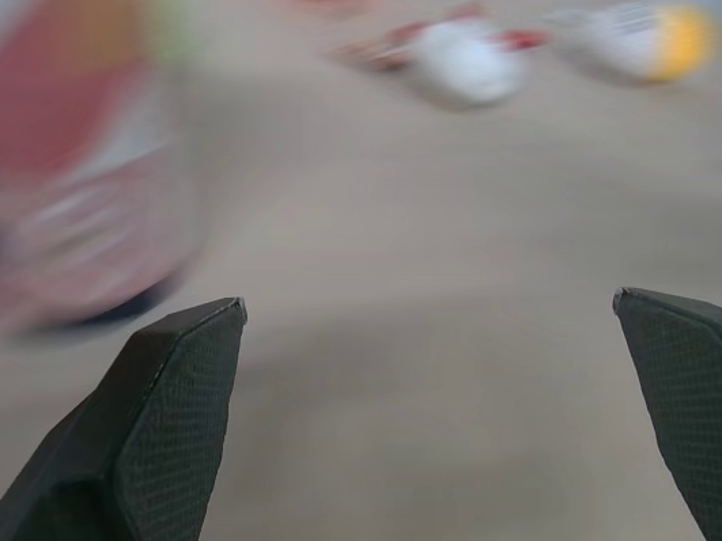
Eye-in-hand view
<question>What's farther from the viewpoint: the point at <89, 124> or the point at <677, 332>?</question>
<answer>point at <89, 124></answer>
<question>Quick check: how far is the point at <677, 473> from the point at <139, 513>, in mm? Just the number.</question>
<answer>77</answer>
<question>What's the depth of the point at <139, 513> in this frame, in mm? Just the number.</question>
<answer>61</answer>
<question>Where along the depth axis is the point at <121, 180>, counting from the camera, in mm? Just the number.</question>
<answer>143</answer>
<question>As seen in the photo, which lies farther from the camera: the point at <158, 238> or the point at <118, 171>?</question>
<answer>point at <158, 238></answer>
